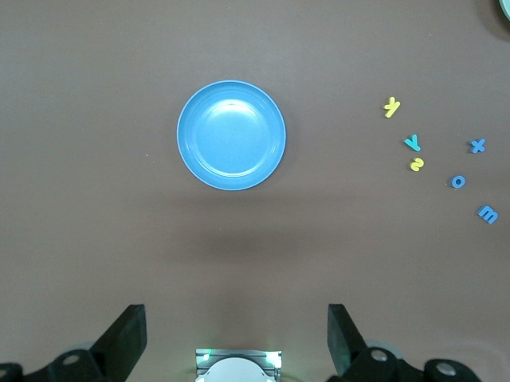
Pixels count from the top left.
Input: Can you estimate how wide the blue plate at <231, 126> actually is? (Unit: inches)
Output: 7.7 in
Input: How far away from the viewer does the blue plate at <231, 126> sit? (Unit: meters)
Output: 0.571 m
